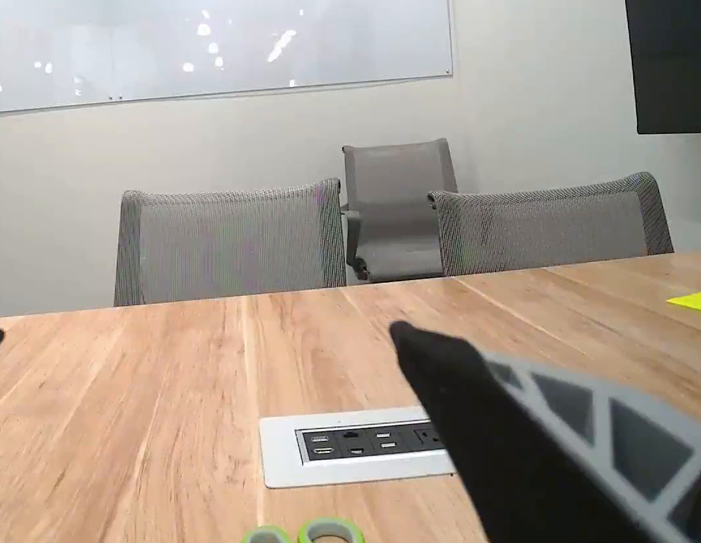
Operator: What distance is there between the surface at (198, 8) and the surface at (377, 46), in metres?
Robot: 0.795 m.
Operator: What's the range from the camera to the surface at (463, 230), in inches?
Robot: 47.0 in.
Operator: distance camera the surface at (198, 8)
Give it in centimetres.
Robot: 254.3 cm.
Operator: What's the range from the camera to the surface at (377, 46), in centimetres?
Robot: 270.2 cm.
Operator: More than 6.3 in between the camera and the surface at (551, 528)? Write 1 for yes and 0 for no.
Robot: 0
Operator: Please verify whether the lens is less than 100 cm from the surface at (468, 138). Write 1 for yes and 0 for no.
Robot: 0
